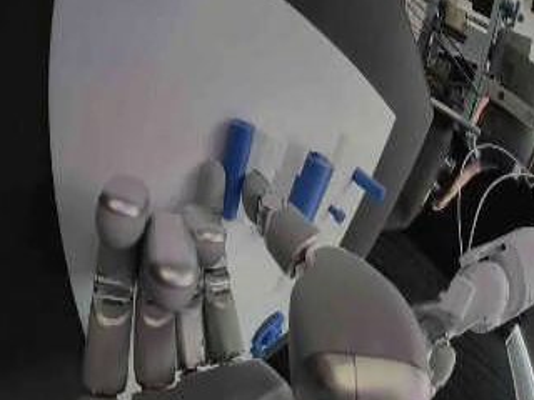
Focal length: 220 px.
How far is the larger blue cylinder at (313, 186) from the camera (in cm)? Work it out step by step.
Real size ≈ 2.1 cm
Edges: (296, 180), (324, 191)
Size in pixels = √((324 − 296)² + (191 − 180)²) = 30 px
Distance from the camera = focal length × real size ÷ size in pixels = 220 × 2.1 ÷ 30 = 15.4 cm
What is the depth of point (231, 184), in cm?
12.9
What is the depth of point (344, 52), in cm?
14.8
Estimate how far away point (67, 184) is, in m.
0.08
